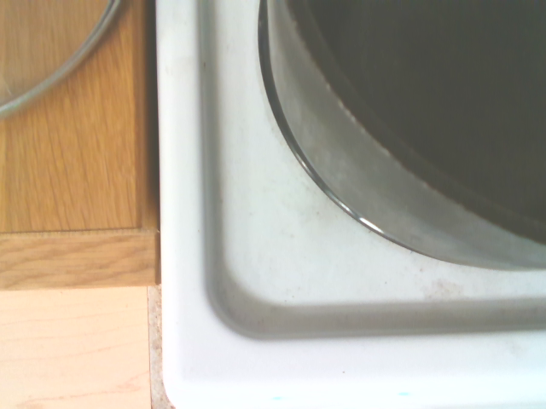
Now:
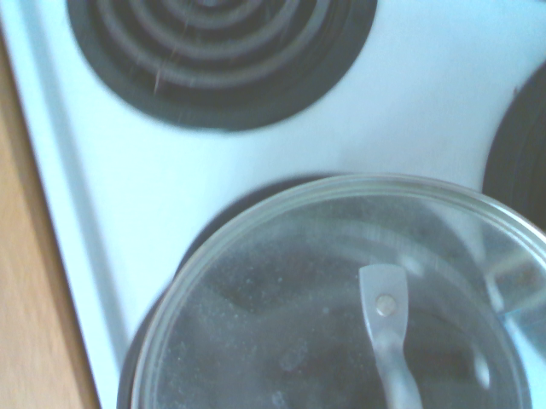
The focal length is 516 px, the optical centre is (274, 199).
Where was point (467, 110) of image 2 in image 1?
out of view
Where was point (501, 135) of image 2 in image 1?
out of view
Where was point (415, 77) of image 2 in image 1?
out of view
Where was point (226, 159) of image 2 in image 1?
out of view
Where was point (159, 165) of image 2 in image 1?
out of view
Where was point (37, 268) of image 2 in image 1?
out of view
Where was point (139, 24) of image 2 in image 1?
out of view
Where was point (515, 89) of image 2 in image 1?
out of view
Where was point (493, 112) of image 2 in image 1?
out of view
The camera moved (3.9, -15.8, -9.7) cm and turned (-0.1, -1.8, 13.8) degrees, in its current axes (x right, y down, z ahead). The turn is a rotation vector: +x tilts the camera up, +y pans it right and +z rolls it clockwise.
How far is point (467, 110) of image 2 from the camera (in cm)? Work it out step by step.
In image 1: out of view, so can't triangulate
Depth ≈ 29.4 cm
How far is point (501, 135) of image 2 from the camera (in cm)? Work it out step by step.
In image 1: out of view, so can't triangulate
Depth ≈ 28.9 cm
